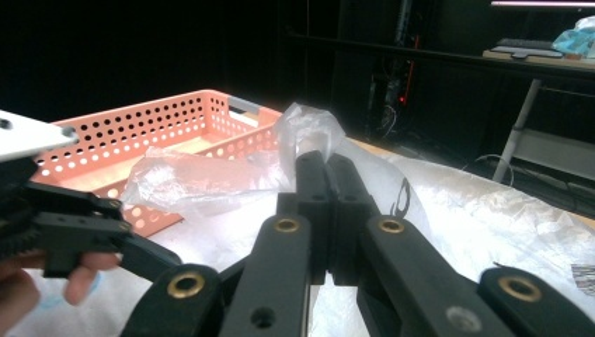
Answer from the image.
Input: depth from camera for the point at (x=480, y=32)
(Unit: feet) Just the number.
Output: 5
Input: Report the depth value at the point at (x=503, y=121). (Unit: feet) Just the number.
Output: 5
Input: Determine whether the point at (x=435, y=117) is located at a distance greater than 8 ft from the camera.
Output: no
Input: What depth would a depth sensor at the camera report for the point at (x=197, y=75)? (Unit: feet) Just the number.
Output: 5
